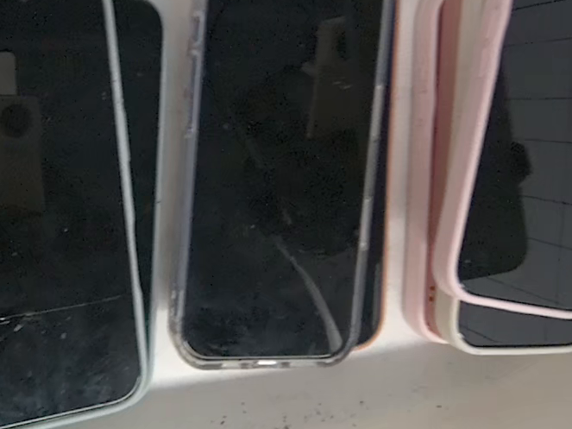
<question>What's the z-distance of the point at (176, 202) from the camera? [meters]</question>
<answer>0.213 m</answer>
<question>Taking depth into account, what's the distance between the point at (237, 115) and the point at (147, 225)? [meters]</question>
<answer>0.050 m</answer>
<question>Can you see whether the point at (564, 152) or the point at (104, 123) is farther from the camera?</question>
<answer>the point at (564, 152)</answer>
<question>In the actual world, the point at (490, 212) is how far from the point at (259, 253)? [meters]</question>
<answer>0.089 m</answer>
